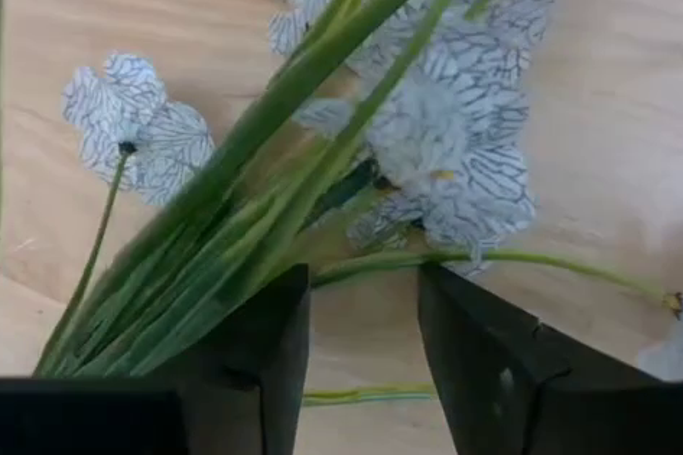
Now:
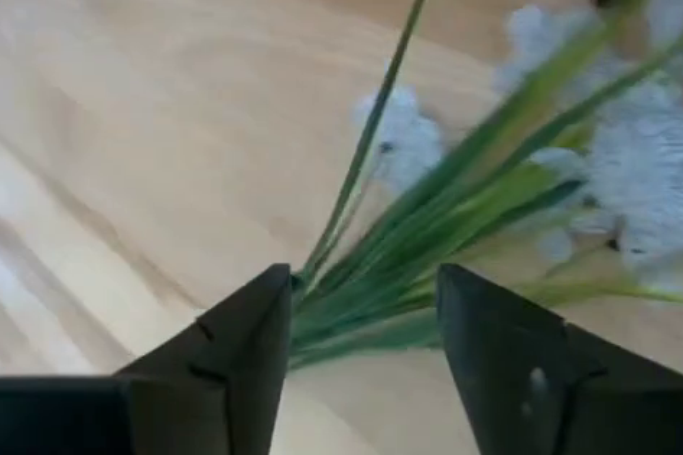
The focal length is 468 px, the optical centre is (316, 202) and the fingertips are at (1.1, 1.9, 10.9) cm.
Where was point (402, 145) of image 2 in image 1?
[152, 141]
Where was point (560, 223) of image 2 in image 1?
[363, 209]
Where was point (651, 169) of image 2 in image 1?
[446, 122]
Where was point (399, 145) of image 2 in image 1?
[148, 141]
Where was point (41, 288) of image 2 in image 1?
out of view
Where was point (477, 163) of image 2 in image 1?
[261, 155]
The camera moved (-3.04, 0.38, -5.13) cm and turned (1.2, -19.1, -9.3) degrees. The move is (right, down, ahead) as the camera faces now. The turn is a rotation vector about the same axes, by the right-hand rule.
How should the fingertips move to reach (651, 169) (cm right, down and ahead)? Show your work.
Same point in image 1: (446, 122)
Lens distortion: too large to triangulate
Depth by eye ≈ 12.9 cm
Right of the camera ≈ 9.4 cm
Down from the camera ≈ -0.9 cm
From the fingertips = (right, down, depth) - fingertips = (9.4, -0.9, 12.9) - (1.1, 1.9, 10.9) = (8.3, -2.8, 2.0) cm
Would closing now pinch that exact spot? no
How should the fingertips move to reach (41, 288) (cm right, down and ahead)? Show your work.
Same point in image 1: out of view, so can't triangulate
Depth by eye ≈ 27.0 cm
Right of the camera ≈ -16.1 cm
Down from the camera ≈ 5.0 cm
From the fingertips = (right, down, depth) - fingertips = (-16.1, 5.0, 27.0) - (1.1, 1.9, 10.9) = (-17.2, 3.1, 16.1) cm
Would closing now pinch that exact spot? no
